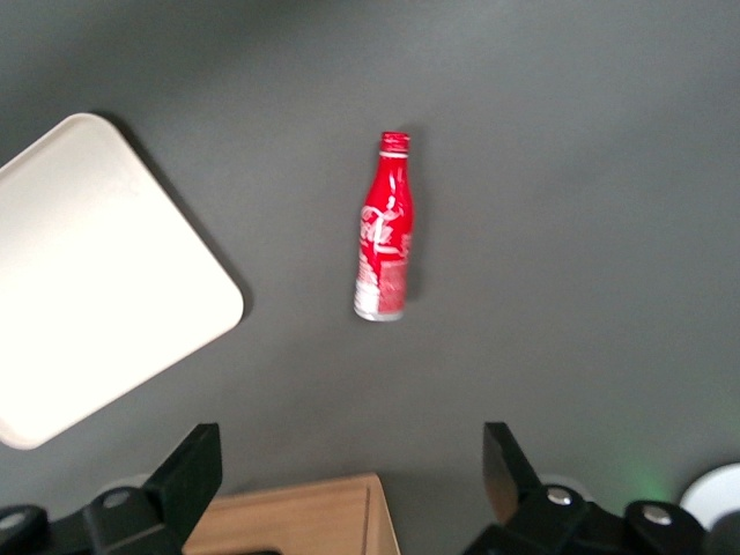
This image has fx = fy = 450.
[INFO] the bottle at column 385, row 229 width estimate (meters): 0.052
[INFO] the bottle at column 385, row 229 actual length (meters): 0.188
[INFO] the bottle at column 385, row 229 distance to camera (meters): 0.429
